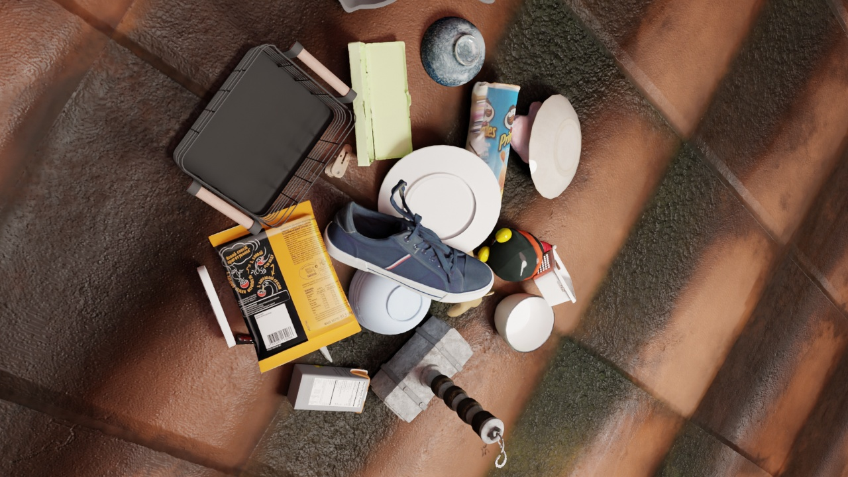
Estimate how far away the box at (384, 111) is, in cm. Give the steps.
Edges: (376, 42), (386, 159)
Real size ≈ 18.7 cm
Size in the image = √((386 − 376)² + (159 − 42)²) = 117 px
Focal length ≈ 610 px
Distance from the camera = focal length × real size ÷ size in the image = 610 × 18.7 ÷ 117 = 97.5 cm
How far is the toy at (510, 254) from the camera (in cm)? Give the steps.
Edges: (478, 255), (552, 255)
Real size ≈ 13.8 cm
Size in the image = 552 − 478 = 74 px
Distance from the camera = focal length × real size ÷ size in the image = 610 × 13.8 ÷ 74 = 113.8 cm
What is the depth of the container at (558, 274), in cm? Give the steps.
Edges: (549, 250), (575, 302)
Real size ≈ 11.0 cm
Size in the image = √((575 − 549)² + (302 − 250)²) = 58 px
Distance from the camera = focal length × real size ÷ size in the image = 610 × 11.0 ÷ 58 = 115.7 cm
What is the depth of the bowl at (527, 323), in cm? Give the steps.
Edges: (494, 321), (554, 321)
Real size ≈ 11.6 cm
Size in the image = 554 − 494 = 60 px
Distance from the camera = focal length × real size ÷ size in the image = 610 × 11.6 ÷ 60 = 117.9 cm
